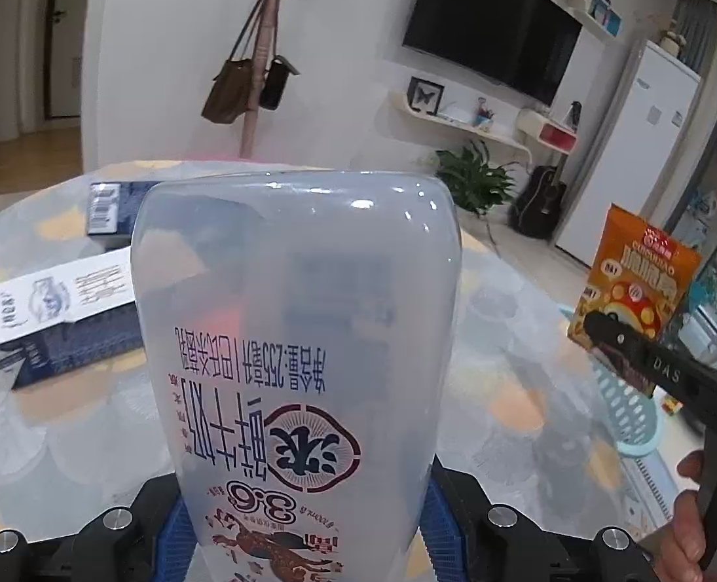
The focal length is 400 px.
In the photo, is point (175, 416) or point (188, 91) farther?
point (188, 91)

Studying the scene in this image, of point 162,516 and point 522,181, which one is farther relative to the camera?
point 522,181

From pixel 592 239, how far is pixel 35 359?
2956mm

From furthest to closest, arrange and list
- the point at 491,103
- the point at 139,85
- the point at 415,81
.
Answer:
1. the point at 491,103
2. the point at 415,81
3. the point at 139,85

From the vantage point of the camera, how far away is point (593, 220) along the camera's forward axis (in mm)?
2401

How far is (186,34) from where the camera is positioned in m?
1.265

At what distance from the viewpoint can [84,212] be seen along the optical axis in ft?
0.955

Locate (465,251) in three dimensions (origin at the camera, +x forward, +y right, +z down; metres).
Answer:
(0.404, 0.109, -0.042)

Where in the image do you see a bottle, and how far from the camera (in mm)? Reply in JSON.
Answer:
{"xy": [300, 365], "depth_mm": 66}

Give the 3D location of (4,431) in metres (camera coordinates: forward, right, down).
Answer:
(0.142, -0.186, 0.069)

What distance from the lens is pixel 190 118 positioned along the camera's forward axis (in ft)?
4.928

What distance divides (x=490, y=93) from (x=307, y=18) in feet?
3.481

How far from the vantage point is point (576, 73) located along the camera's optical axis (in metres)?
2.001

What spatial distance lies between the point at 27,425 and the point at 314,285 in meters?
0.200

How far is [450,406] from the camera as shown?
9.69 inches

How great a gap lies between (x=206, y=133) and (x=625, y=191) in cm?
249.1

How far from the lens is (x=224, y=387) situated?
0.226ft

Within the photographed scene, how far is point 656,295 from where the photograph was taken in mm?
207
